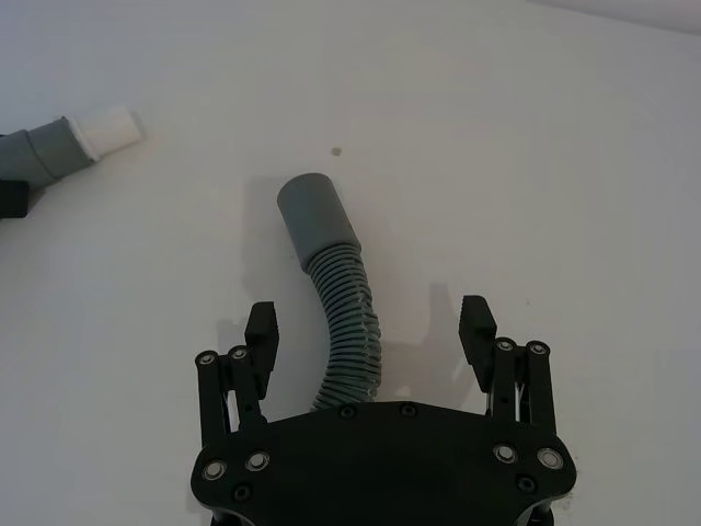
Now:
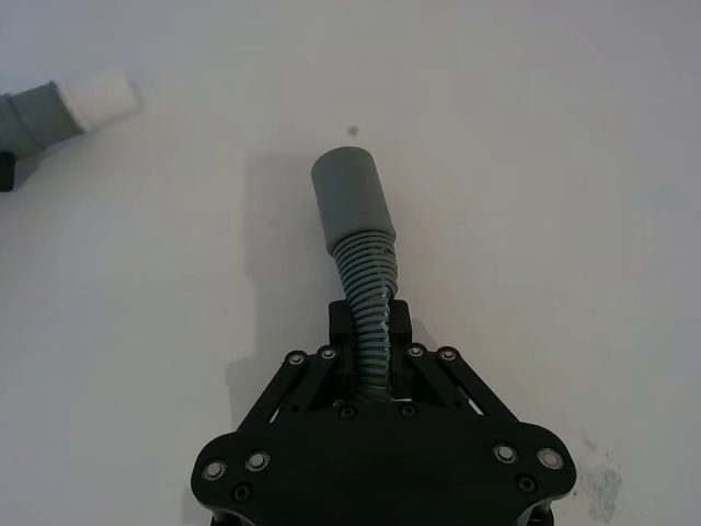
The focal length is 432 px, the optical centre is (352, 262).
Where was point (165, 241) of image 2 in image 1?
[167, 259]
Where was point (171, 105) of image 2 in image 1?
[171, 135]
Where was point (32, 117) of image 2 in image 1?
[46, 150]
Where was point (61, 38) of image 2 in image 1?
[71, 76]
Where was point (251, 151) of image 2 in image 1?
[244, 175]
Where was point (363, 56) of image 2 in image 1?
[345, 85]
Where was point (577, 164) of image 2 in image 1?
[542, 180]
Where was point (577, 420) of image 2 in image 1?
hidden
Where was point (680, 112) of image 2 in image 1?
[636, 129]
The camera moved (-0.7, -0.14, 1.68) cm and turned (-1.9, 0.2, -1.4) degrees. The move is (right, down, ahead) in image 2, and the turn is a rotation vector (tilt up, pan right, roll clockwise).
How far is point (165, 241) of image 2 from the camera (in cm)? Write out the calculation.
Match in image 1: (167, 259)
Lens distortion: small
Corrected for the turn = (167, 259) rotated by (1.9, -0.2, 1.4) degrees = (165, 240)
Shift in y = 240 - 241 = -1 px, too small to triangulate
Depth by eye ≈ 17.5 cm
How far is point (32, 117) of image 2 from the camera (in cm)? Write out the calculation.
Match in image 1: (46, 150)
Lens distortion: small
Corrected for the turn = (46, 150) rotated by (1.9, -0.2, 1.4) degrees = (44, 127)
Shift in x = 44 - 32 = 12 px
Pixels from centre = 44 - 352 = -308 px
Depth = (focal length × move right - pixels from centre × move ahead) / shift = (432 × (-0.7) - (-308) × 1.68) / 12 = (-302.4 - (-517.44)) / 12 = 215.04 / 12 = 17.9 cm
